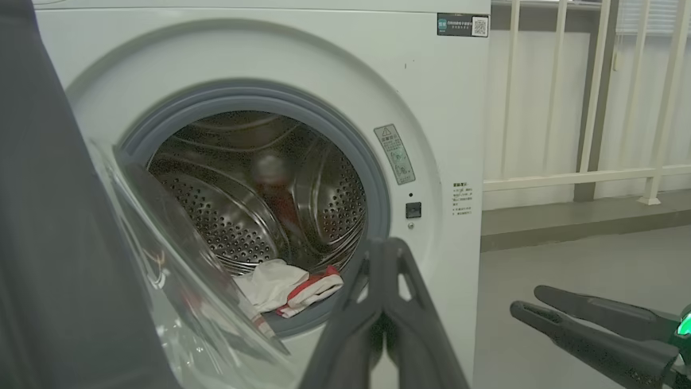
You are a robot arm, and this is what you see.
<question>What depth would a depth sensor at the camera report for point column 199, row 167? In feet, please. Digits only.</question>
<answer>2.5</answer>
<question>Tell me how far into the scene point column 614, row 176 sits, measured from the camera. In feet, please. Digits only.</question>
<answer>4.4</answer>
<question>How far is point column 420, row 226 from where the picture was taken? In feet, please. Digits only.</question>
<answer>1.6</answer>
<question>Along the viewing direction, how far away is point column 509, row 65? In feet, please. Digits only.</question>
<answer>4.0</answer>
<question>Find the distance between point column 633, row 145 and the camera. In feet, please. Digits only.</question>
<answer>4.4</answer>
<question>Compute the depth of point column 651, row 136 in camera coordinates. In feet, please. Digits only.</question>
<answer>4.4</answer>
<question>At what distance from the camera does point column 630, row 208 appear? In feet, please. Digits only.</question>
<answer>4.4</answer>
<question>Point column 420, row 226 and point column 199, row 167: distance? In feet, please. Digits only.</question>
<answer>1.5</answer>
